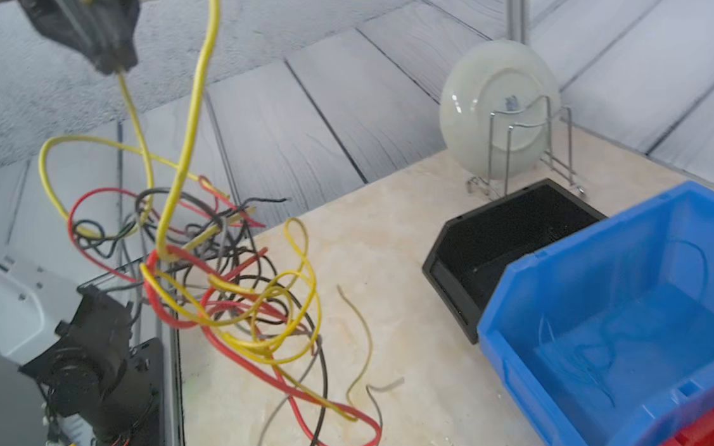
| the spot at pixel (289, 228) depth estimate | 27.0 in |
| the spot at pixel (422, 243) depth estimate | 22.8 in |
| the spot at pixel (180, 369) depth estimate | 20.8 in |
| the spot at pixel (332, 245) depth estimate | 24.6 in |
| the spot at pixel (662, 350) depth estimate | 15.1 in |
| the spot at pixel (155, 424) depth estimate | 17.9 in |
